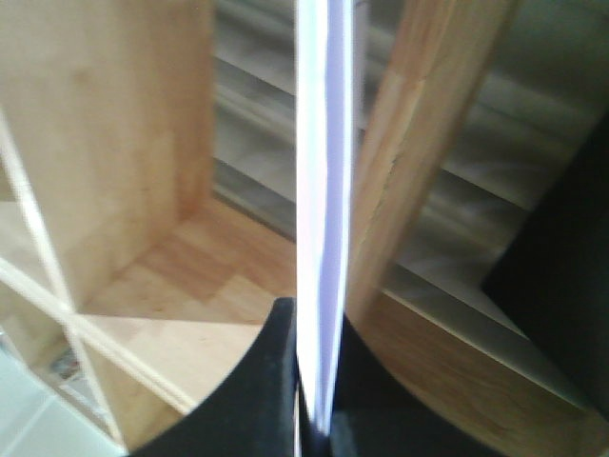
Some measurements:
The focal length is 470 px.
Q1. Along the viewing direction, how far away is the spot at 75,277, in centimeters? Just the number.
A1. 60.0

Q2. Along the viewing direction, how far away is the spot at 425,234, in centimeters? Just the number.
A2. 72.0

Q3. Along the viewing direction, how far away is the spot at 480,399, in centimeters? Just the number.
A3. 64.1

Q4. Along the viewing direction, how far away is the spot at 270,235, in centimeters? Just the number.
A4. 77.7

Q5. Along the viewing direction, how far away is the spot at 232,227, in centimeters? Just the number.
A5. 77.6

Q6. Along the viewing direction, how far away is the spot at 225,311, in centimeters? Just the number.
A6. 66.9

